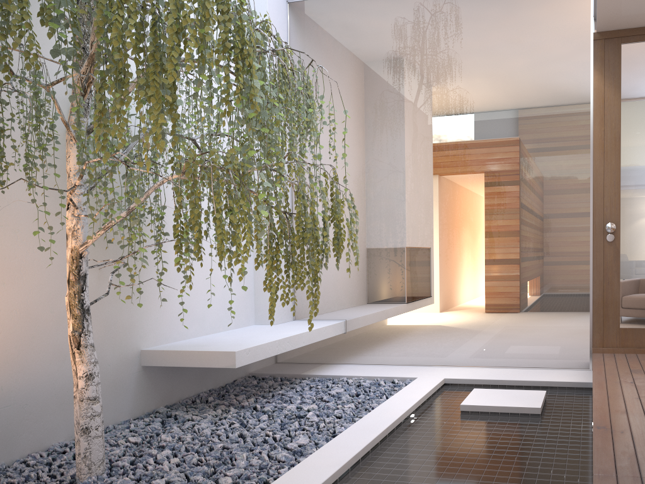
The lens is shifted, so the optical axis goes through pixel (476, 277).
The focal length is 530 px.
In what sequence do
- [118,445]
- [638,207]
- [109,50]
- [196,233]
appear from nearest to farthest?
[109,50] → [196,233] → [118,445] → [638,207]

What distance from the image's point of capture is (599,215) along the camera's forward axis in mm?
4087

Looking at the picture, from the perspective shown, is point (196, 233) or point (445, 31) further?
point (445, 31)

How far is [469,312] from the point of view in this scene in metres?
4.36

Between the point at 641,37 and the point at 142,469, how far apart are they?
4.13m

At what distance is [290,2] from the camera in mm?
4593

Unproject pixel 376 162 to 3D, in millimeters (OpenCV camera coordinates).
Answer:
(-825, -972, 4482)

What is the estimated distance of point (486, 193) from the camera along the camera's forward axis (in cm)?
428

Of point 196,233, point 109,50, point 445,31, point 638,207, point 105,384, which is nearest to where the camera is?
point 109,50

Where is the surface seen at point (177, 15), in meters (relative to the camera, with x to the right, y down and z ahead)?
(-0.88, -0.77, 1.56)

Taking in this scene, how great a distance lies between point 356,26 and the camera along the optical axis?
14.7 ft

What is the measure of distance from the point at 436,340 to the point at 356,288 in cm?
84

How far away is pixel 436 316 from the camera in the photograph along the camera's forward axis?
442 centimetres

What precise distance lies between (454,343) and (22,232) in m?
2.85

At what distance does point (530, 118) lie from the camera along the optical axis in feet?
13.7

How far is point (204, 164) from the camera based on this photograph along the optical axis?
203cm

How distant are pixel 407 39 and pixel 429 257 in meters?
1.81

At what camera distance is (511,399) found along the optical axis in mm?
3392

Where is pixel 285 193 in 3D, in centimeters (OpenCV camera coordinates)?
(-92, -41, 258)

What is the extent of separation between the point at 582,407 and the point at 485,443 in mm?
863

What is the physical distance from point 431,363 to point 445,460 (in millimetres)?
1936

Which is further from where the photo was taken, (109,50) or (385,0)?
(385,0)

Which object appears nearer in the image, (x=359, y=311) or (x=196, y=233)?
(x=196, y=233)
